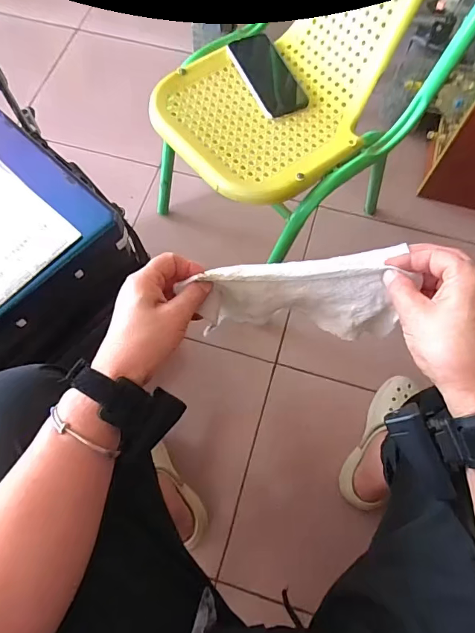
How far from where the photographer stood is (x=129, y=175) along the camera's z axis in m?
1.03

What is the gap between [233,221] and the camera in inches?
42.60

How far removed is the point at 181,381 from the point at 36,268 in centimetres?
67.6

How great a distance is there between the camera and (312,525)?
3.002ft

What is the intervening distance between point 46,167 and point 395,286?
18.25 inches

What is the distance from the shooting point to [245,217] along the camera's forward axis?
3.557 feet

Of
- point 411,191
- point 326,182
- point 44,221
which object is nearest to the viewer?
point 44,221

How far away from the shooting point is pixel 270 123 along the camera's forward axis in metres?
0.66

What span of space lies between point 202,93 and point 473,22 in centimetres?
38.5

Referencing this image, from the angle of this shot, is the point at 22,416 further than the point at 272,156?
No

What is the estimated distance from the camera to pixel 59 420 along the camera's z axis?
1.025 feet

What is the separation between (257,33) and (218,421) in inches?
35.22

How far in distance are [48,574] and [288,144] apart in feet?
1.96

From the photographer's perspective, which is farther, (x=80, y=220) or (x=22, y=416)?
(x=80, y=220)

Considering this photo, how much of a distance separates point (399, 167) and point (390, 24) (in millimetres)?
493

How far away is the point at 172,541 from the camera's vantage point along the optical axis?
0.40 metres

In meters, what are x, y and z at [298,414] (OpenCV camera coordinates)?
(0.139, 0.225, 0.954)

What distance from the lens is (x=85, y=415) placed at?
312 millimetres

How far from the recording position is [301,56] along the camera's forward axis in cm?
69.4

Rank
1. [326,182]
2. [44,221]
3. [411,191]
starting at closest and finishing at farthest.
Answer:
[44,221] → [326,182] → [411,191]

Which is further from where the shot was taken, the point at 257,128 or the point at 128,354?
the point at 257,128

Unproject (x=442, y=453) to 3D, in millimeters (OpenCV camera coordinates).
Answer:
(156, 104, 317)

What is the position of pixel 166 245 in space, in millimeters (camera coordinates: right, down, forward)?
(-177, -177, 1036)
